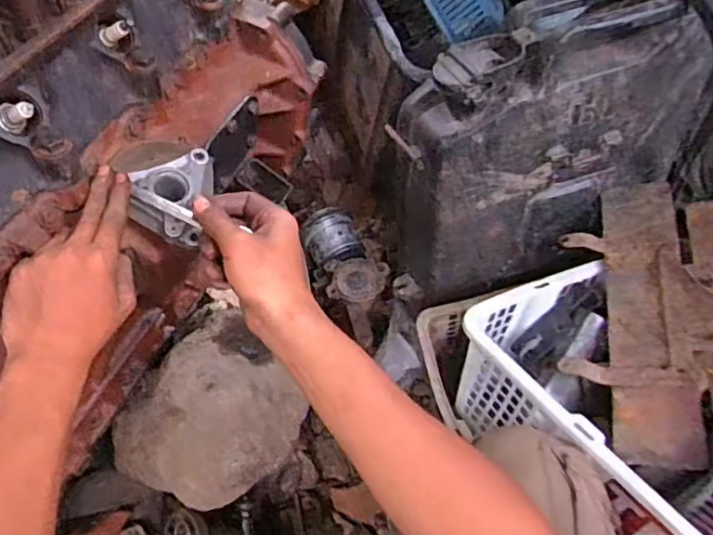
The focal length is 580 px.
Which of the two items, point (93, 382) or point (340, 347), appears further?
point (93, 382)

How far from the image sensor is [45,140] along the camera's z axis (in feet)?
1.285

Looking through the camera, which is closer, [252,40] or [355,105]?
[252,40]

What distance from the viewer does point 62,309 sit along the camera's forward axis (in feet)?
1.295

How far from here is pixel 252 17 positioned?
0.598m

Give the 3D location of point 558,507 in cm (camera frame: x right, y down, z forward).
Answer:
(16.0, 19.4, 49.4)

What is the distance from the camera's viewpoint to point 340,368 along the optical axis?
416 mm

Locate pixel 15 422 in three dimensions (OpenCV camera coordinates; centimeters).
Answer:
(-22.2, 10.1, 35.3)

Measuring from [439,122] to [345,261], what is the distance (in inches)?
11.49

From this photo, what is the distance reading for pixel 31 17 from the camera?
1.264ft

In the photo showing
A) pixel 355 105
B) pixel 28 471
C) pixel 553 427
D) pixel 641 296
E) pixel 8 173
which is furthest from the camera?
pixel 355 105

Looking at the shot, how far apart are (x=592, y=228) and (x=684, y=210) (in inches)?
3.70

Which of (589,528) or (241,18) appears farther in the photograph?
(241,18)

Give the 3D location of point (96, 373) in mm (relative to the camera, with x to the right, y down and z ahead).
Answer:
(-284, 115, 600)

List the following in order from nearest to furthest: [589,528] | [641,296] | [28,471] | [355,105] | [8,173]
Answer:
[28,471], [8,173], [589,528], [641,296], [355,105]

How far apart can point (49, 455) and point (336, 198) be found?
0.727 metres

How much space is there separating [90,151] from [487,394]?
0.476 meters

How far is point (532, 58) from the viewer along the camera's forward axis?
0.590 meters

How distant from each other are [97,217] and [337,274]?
450 millimetres

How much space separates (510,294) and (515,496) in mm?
279

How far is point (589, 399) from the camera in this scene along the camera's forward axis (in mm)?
667

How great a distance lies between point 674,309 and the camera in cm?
63.0

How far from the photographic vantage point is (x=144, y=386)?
69.2cm
